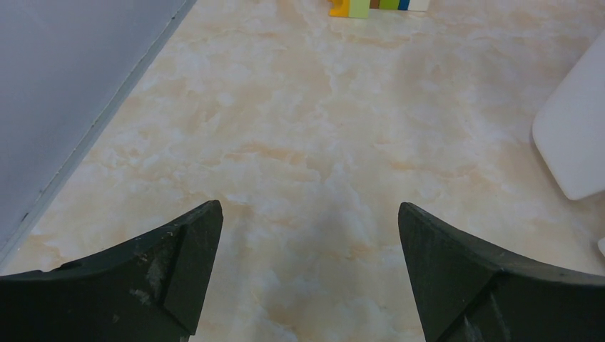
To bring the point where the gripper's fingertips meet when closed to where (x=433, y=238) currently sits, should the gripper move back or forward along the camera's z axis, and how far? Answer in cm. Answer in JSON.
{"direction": "back", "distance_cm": 4.3}

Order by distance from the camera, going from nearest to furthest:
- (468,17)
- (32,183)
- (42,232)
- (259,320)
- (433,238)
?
(433,238) → (259,320) → (42,232) → (32,183) → (468,17)

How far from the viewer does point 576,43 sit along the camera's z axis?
0.914 ft

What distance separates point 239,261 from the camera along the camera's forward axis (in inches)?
8.01

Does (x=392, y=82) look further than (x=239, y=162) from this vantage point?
Yes

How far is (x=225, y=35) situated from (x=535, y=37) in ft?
0.97

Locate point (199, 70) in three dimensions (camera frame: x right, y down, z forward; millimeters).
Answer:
(-100, -93, 283)

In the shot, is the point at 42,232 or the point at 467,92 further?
the point at 467,92

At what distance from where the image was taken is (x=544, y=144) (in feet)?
0.68

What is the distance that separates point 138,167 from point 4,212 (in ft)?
0.36

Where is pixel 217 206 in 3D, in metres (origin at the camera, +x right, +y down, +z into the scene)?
(-0.043, 0.017, 0.147)

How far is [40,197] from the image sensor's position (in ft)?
0.83

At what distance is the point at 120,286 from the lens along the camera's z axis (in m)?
0.07

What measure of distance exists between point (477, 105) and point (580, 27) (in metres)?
0.15

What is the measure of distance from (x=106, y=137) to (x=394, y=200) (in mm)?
237

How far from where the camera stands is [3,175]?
0.805ft

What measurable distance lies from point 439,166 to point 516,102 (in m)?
0.10

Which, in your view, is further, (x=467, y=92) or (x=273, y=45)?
(x=273, y=45)

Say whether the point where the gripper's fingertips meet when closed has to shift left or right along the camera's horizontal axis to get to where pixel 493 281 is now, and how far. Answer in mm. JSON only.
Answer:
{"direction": "right", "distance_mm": 44}

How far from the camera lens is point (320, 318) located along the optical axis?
0.610 ft

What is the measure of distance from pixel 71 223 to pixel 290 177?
0.531 feet

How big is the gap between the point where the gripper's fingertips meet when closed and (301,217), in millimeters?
68

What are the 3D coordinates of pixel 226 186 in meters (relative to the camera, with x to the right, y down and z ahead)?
(-0.060, 0.011, 0.229)

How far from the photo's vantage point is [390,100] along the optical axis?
0.26 m

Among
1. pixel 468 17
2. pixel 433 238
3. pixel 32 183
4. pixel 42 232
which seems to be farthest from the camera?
pixel 468 17

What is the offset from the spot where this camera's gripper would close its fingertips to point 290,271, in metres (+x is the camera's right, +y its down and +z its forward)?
(-0.011, 0.045, 0.050)

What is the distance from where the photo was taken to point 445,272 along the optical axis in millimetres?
97
